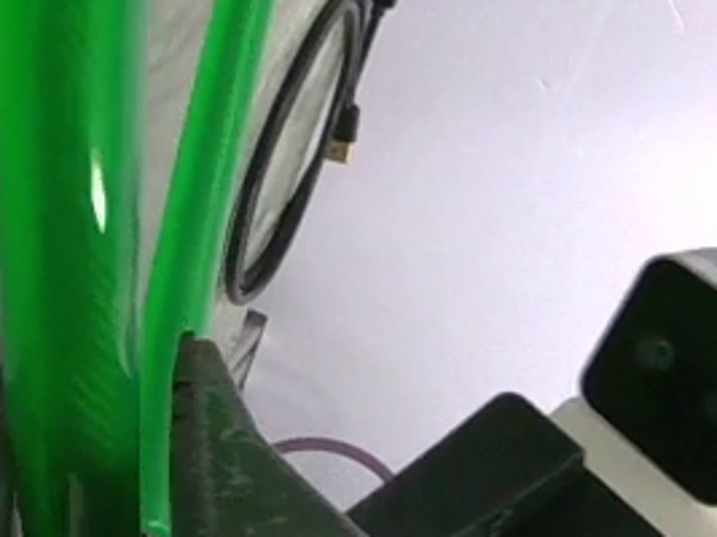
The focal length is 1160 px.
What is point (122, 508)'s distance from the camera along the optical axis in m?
0.104

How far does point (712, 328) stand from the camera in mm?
255

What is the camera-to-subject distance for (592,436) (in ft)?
0.879

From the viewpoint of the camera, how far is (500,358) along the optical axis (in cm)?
64.7

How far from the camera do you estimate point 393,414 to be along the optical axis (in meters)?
0.666

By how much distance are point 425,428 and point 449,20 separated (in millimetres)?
225

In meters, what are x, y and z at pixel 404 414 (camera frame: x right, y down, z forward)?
(0.023, 0.081, 0.666)

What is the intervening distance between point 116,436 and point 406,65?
20.69 inches

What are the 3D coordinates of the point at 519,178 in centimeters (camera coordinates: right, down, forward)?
(8.0, -4.7, 62.0)

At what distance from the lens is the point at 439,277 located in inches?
25.20

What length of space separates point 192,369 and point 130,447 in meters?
0.020

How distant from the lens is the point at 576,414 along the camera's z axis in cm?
27.1

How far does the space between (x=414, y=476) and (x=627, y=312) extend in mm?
66

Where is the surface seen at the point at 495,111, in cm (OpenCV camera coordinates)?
(6.8, -8.1, 61.2)

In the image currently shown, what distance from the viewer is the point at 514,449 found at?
0.244 meters

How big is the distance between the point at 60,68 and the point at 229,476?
36 millimetres

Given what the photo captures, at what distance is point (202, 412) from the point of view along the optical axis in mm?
111

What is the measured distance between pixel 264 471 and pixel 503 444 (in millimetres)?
152
